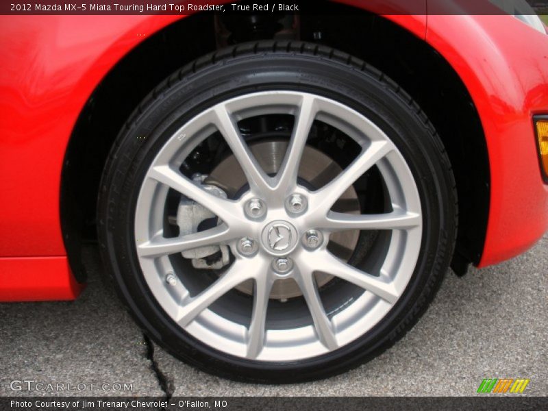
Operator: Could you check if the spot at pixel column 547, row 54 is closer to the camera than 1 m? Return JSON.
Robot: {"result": false}
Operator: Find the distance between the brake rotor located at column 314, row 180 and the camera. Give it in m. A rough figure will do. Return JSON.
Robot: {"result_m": 1.5}
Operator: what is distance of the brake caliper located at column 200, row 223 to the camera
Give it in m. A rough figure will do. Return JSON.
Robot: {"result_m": 1.5}
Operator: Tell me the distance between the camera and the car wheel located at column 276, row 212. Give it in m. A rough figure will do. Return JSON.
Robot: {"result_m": 1.4}
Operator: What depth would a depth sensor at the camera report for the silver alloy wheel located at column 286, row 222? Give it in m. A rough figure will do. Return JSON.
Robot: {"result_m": 1.4}
